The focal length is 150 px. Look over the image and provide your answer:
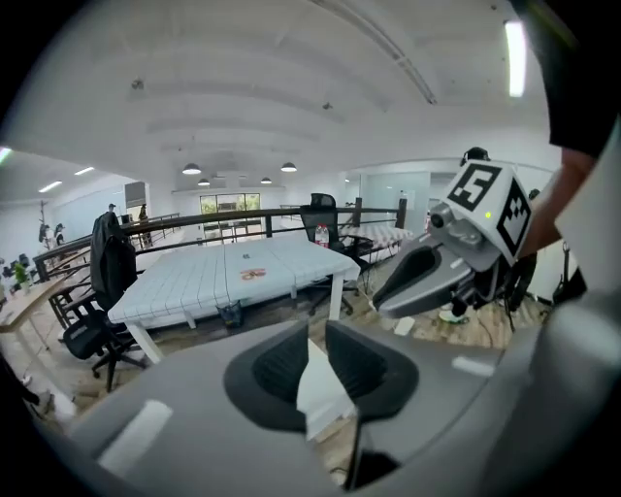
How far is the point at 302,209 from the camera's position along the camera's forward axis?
1408mm

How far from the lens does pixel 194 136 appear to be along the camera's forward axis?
2.965 metres

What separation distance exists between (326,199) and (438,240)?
1.489m

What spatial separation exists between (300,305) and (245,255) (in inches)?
35.80

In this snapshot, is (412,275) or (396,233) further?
(396,233)

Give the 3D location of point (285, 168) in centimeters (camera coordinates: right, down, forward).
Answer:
(-91.1, -268.2, 447.7)

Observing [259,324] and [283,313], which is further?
[283,313]

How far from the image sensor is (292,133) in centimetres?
403.8

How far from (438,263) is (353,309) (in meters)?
1.558

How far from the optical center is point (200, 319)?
117.1cm

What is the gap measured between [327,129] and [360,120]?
117.8 cm

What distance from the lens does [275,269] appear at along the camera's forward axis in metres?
0.708

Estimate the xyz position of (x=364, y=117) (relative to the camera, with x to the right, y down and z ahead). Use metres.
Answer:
(1.382, -3.528, 3.035)

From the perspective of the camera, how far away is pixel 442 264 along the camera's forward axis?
0.392ft

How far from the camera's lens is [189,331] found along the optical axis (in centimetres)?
101.7

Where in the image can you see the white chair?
[320,383]

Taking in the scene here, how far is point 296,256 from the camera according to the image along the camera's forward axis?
0.879m

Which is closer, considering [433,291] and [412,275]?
[433,291]
